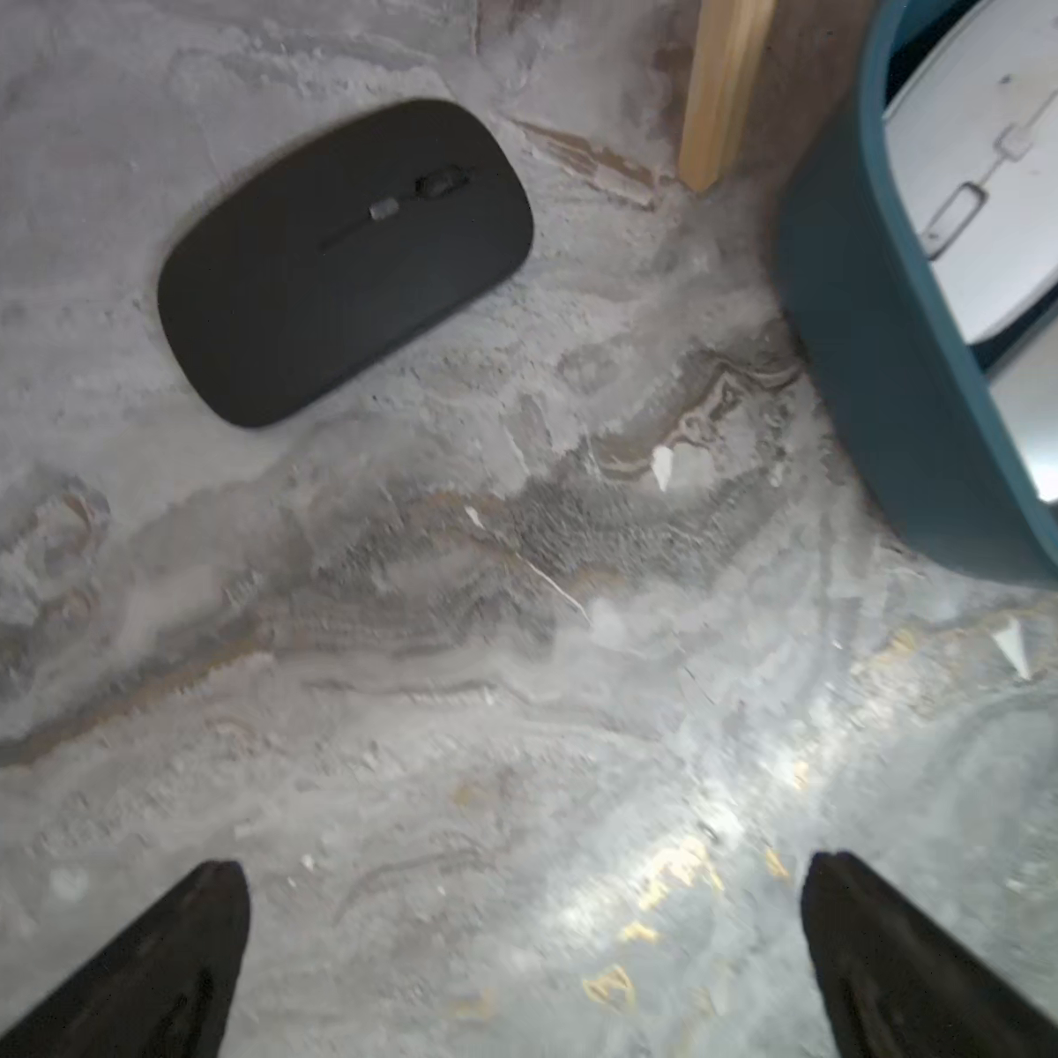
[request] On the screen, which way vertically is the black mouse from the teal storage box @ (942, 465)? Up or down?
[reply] up
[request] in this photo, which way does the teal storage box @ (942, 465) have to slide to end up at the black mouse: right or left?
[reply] left
